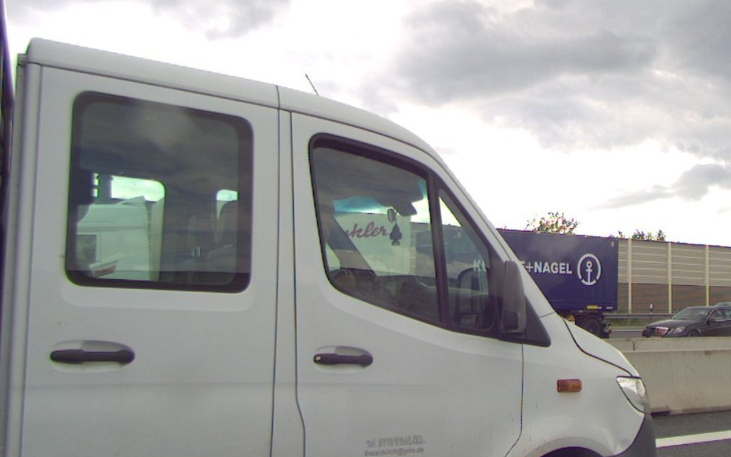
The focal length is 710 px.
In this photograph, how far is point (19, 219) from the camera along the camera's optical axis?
236cm

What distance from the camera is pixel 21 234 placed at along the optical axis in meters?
2.45

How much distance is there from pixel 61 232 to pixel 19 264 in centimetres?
15

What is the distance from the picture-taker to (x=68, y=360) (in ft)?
8.10

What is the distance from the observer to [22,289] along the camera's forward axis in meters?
2.49

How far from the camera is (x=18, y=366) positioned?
2389 mm

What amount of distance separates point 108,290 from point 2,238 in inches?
13.6

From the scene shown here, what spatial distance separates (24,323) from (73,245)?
291 mm

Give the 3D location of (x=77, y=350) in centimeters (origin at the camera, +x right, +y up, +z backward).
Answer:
(-95, -40, -247)

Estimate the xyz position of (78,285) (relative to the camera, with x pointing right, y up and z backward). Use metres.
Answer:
(-0.94, -0.19, -2.49)

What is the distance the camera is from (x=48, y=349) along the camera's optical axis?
243 centimetres

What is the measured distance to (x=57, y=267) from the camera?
245cm

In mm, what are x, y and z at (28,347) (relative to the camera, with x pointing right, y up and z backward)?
(-1068, -380, -2401)

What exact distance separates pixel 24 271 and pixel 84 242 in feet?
0.68

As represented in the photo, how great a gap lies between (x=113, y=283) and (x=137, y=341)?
9.2 inches

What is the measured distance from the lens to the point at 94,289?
8.33 feet

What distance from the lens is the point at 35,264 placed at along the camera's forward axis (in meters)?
2.49
